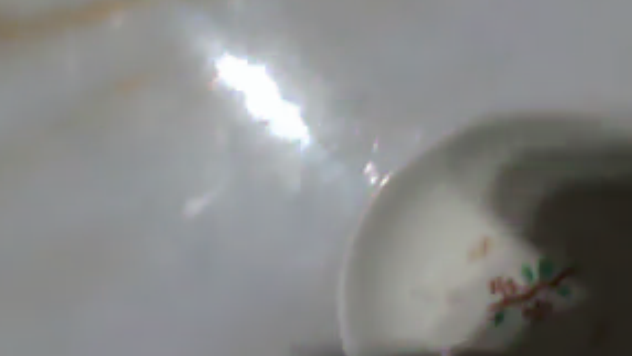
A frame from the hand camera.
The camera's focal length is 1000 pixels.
Say the depth of the plate near <544, 279>. Roughly is fine.
Answer: 268 millimeters
Q: distance between pixel <447, 169> and pixel <56, 102>? Roughly is fine.
Answer: 108 millimeters
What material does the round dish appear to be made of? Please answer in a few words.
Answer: Glazed ceramic or a similar material.
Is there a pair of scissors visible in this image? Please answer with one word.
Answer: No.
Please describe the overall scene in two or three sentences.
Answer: A pale, round dish with a small painted motif of a brown branch, green leaves and reddish flowers occupies the lower right of the view, and a dark shadow covers part of it. The surface around it is glossy and light grey, with faint tan streaks and a bright reflection of light. The image is rather blurry.
So how far is pixel <74, 16> from the plate near <544, 279>? Roughly is fine.
Answer: 146 millimeters
Is pixel <345, 16> at less than 590 millimeters from the camera? (yes/no)
Answer: Yes
